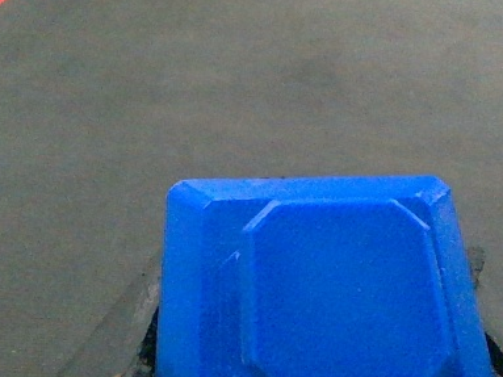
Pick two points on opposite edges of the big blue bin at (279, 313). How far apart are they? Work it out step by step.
Real size ≈ 4.5 cm
Edges: (159, 313), (477, 313)
Apparent size = 477 − 159 = 318 px
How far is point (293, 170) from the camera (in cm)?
53.1
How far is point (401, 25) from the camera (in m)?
0.92
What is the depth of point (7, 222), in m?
0.45
